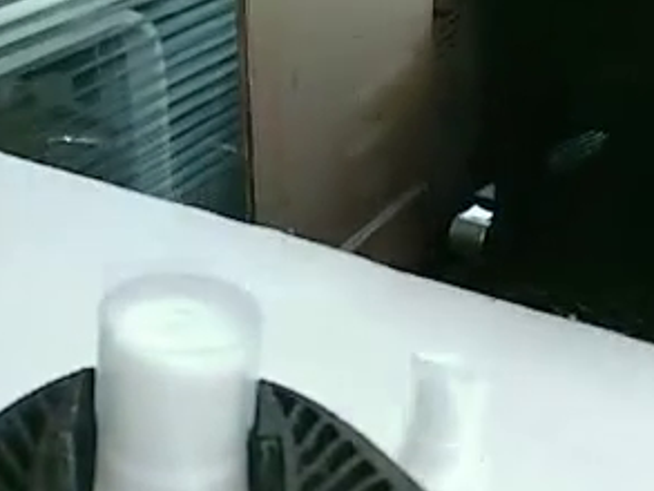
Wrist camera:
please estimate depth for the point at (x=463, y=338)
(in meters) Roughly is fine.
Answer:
0.50
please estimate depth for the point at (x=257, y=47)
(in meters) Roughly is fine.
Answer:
1.09
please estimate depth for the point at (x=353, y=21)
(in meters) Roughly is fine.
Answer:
1.24
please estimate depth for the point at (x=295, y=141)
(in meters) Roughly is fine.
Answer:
1.19
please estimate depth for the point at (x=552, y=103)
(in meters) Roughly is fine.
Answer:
0.67
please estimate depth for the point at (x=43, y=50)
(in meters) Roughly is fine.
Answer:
0.98
